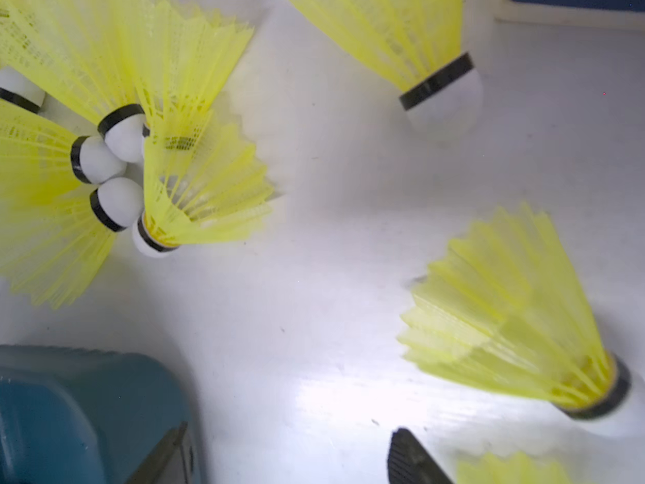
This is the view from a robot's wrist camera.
**How far apart, point to point, are the surface at (631, 76) and the surface at (257, 207)?**
About 5.8 inches

**The surface at (188, 480) from the surface at (153, 220), distance?**
About 4.2 inches

**Which is the far one, the surface at (0, 463) or the surface at (81, 144)?**
The surface at (0, 463)

**Tell me how far into the scene the surface at (631, 76) sits, measured from the camera.**
About 5.2 inches

